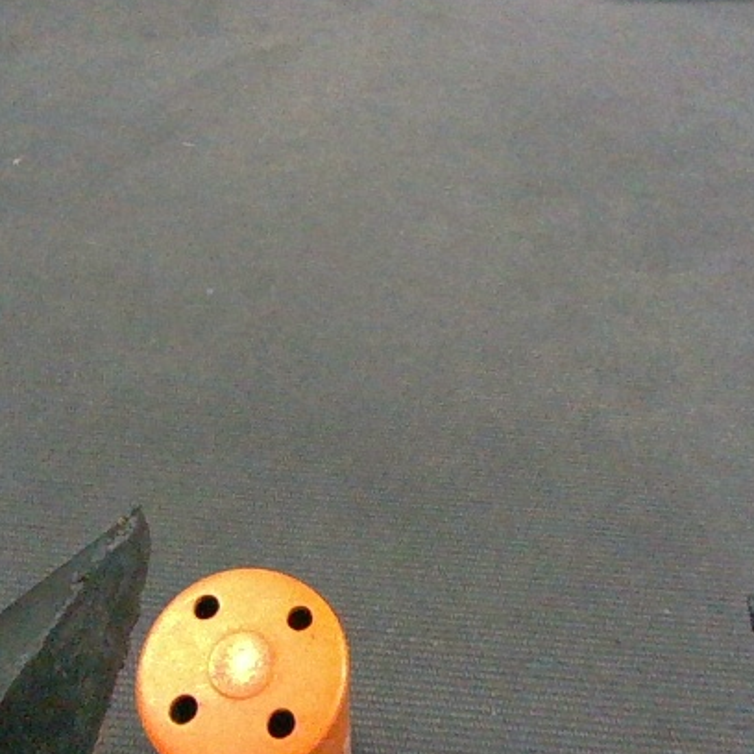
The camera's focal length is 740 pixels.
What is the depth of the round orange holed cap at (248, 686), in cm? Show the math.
Physical span ≈ 4.3 cm
Edges: (137, 686), (348, 686)
Span in the image = 348 − 137 = 211 px
Distance from the camera = focal length × physical span ÷ span in the image = 740 × 4.3 ÷ 211 = 15.1 cm
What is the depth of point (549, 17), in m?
0.653
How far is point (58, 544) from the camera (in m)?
0.267
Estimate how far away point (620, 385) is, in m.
0.330
